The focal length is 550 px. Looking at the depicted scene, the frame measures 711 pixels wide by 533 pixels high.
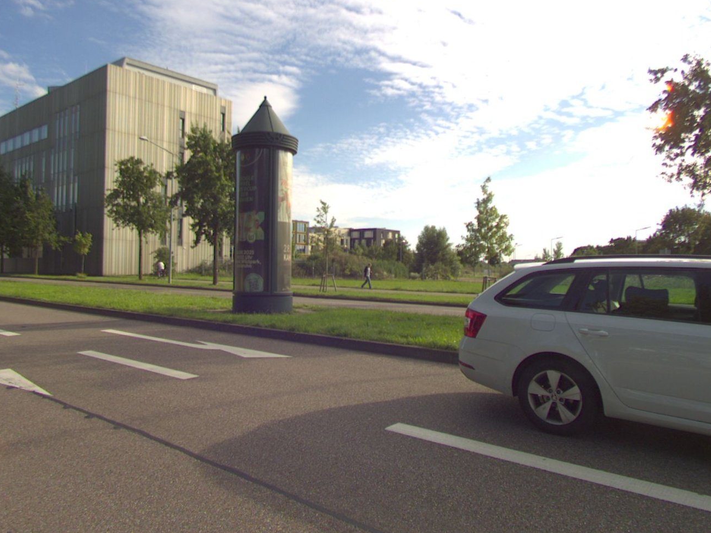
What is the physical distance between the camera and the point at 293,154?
1397cm

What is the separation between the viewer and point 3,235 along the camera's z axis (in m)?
58.1

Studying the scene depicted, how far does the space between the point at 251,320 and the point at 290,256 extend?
3.01 metres

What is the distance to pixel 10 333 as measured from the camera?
1088 centimetres

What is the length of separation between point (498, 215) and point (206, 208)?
1836 cm

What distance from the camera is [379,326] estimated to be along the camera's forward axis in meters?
10.4

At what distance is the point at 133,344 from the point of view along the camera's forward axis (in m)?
9.42

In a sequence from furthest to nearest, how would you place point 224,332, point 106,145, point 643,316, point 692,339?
1. point 106,145
2. point 224,332
3. point 643,316
4. point 692,339

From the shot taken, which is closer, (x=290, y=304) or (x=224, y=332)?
(x=224, y=332)

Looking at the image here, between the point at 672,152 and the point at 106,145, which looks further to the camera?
the point at 106,145

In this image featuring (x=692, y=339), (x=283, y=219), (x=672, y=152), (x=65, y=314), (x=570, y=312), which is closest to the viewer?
(x=692, y=339)

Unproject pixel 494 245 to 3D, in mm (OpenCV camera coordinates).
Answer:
(5880, -883, 23761)

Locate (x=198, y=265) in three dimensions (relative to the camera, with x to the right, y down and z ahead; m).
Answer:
(-20.40, -0.21, 69.55)

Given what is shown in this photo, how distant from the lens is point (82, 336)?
1045 cm

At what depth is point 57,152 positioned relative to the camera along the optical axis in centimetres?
6733

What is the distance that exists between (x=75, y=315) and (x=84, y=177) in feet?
181

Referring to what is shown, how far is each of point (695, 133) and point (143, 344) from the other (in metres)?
20.2

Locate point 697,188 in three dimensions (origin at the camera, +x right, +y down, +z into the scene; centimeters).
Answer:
(1306, -294, 2178)

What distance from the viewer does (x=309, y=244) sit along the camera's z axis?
96.3 ft

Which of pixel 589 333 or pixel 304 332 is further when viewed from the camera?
pixel 304 332

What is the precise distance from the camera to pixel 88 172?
62.1 meters

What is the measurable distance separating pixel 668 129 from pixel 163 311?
57.0 ft

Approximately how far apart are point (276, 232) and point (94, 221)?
181 feet
